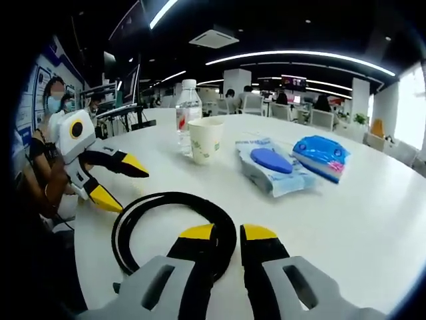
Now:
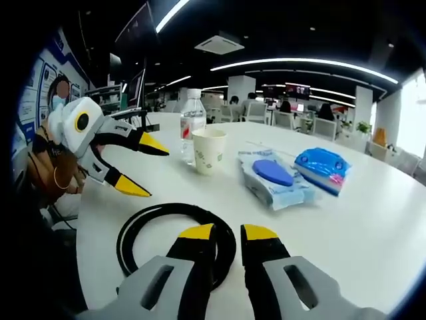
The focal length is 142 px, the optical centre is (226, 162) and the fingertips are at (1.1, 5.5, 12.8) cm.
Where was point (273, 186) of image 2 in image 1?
[272, 173]
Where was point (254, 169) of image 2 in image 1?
[252, 157]
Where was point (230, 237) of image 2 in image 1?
[230, 225]
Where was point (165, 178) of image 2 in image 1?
[162, 170]
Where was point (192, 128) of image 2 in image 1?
[188, 118]
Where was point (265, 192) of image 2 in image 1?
[265, 179]
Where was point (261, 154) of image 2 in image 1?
[258, 143]
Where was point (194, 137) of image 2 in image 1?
[190, 127]
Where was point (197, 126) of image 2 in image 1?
[193, 116]
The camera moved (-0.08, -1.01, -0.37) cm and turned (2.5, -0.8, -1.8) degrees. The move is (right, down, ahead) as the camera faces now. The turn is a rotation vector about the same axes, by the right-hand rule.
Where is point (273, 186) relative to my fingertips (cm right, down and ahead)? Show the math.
Same point in image 1: (272, 173)
Lens distortion: small
With the camera's turn undone = (272, 173) rotated by (-2.5, 0.8, 1.8) degrees = (274, 181)
Parallax in y = 181 - 186 = -5 px, too small to triangulate
Depth by eye ~ 22.0 cm
Right of the camera ~ 7.5 cm
Down from the camera ~ 3.8 cm
Offset = (right, down, depth) - fingertips = (7.5, 3.8, 22.0) - (1.1, 5.5, 12.8) = (6.4, -1.7, 9.2) cm
Between the fingers? no
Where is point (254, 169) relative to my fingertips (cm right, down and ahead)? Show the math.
Same point in image 1: (252, 157)
Lens distortion: small
With the camera's turn undone = (252, 157) rotated by (-2.5, 0.8, 1.8) degrees = (254, 164)
Parallax in y = 164 - 169 = -5 px, too small to triangulate
Depth by eye ~ 28.1 cm
Right of the camera ~ 5.5 cm
Down from the camera ~ 1.2 cm
Offset = (right, down, depth) - fingertips = (5.5, 1.2, 28.1) - (1.1, 5.5, 12.8) = (4.4, -4.3, 15.3) cm
Between the fingers? no
